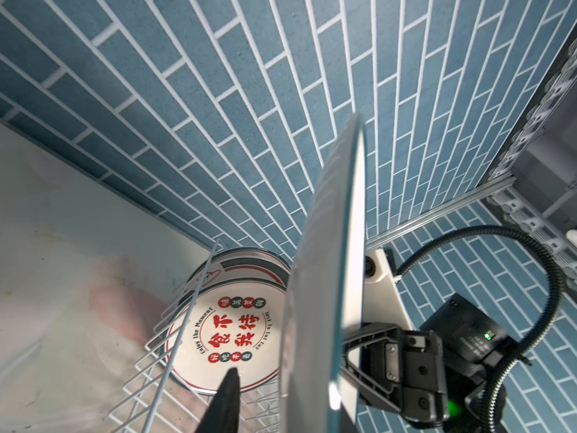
I need to know which of the spot at x=178, y=211 and the spot at x=3, y=282 is farther from the camera.
(A) the spot at x=178, y=211
(B) the spot at x=3, y=282
A
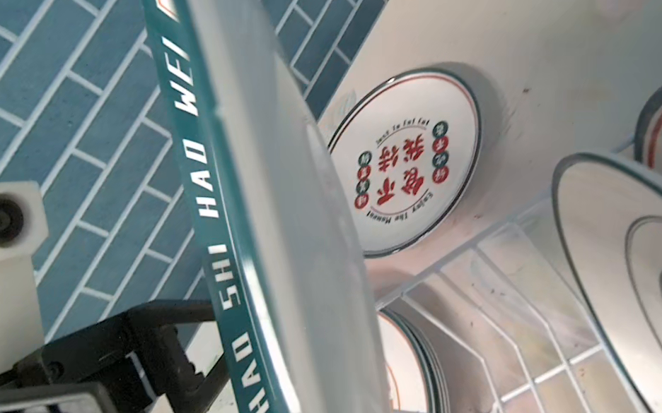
I need to know which of the spot at x=651, y=147 and the spot at x=354, y=69 is farther from the camera.
(A) the spot at x=651, y=147
(B) the spot at x=354, y=69
B
